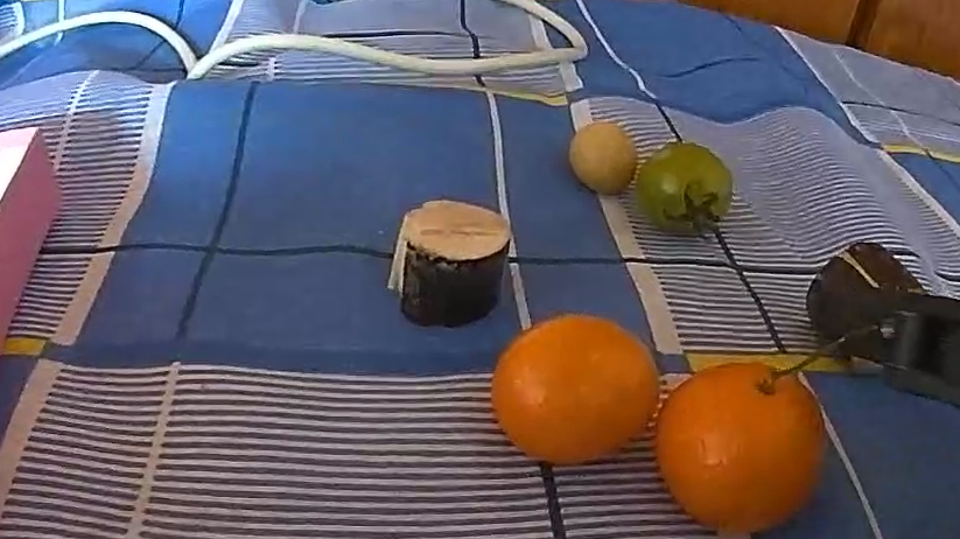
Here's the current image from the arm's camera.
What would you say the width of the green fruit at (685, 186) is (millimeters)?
approx. 33 millimeters
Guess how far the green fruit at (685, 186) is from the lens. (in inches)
approx. 9.0 inches
